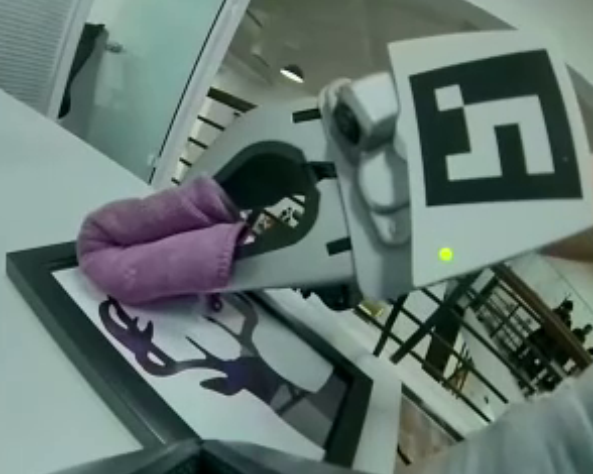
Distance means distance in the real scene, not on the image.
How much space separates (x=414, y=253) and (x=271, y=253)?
0.233 feet

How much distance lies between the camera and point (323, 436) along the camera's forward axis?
0.144 meters

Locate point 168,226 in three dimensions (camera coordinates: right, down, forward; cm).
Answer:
(-6.3, -0.6, 14.3)

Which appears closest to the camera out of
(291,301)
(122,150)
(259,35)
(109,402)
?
(109,402)

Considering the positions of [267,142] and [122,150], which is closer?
[267,142]

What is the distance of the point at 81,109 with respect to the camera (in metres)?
1.978

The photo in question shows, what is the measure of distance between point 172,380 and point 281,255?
0.267ft

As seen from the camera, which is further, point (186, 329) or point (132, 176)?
point (132, 176)

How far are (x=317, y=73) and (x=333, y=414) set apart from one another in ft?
16.955

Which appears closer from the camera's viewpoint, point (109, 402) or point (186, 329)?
point (109, 402)

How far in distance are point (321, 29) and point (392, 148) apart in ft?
16.469

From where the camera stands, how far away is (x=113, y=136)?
79.20 inches

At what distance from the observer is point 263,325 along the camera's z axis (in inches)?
7.97

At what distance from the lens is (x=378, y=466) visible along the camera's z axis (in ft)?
0.499

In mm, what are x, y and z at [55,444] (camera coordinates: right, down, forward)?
(-78, 71, 66)

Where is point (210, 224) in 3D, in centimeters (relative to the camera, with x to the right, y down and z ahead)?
(-4.3, -0.7, 15.3)

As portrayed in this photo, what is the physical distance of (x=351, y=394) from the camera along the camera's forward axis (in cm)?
18.4

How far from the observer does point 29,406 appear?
70 millimetres

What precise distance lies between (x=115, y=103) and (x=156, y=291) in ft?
8.048

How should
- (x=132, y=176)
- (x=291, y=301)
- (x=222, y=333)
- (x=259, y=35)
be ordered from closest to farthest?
(x=222, y=333) < (x=291, y=301) < (x=132, y=176) < (x=259, y=35)

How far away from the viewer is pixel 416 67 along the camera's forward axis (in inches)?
4.59

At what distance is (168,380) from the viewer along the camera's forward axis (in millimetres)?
118

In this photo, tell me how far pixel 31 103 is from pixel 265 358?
5.062 ft
